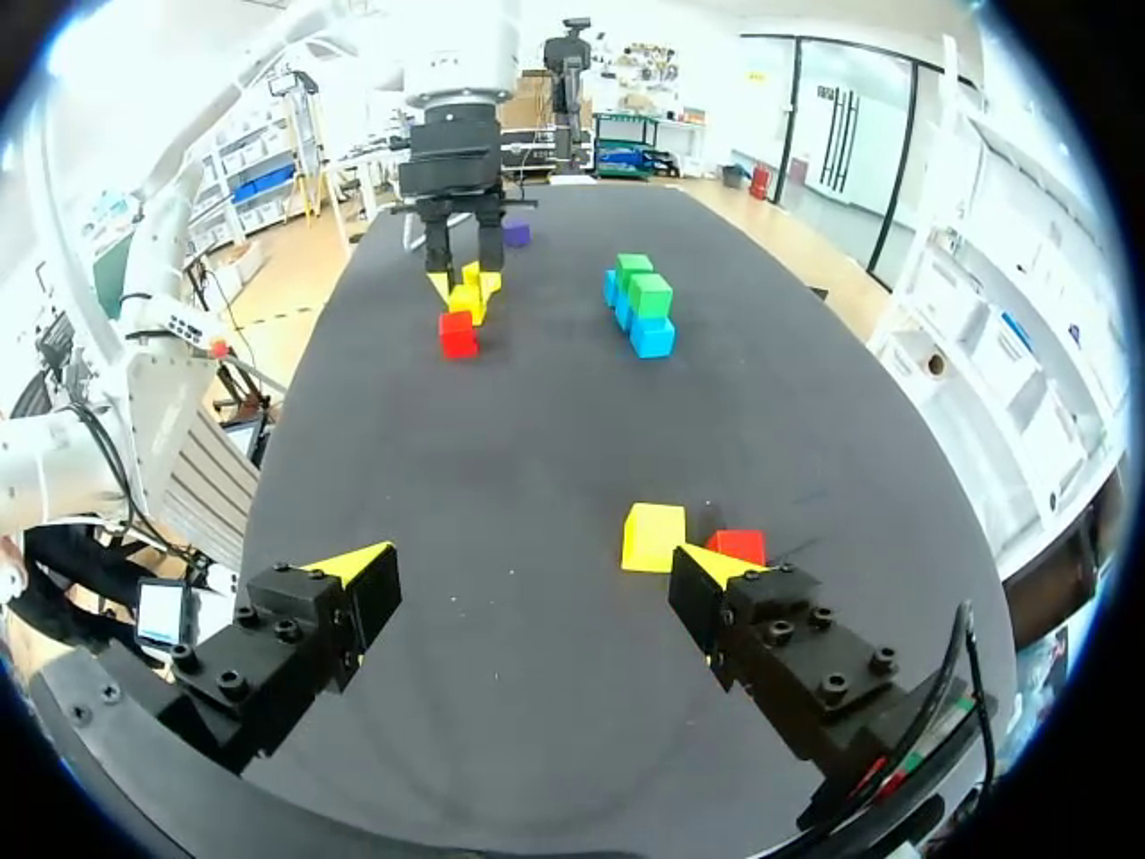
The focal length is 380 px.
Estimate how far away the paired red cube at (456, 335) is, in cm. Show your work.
Actual size ≈ 4.2 cm
Endpoints: (452, 313), (462, 359)
Size in pixels = sqrt((462 - 452)^2 + (359 - 313)^2) = 47 px
Depth = focal length * actual size / size in pixels = 380 * 4.2 / 47 = 34.0 cm
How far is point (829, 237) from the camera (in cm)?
284.9
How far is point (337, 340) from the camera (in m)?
0.356
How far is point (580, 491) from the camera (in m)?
0.243
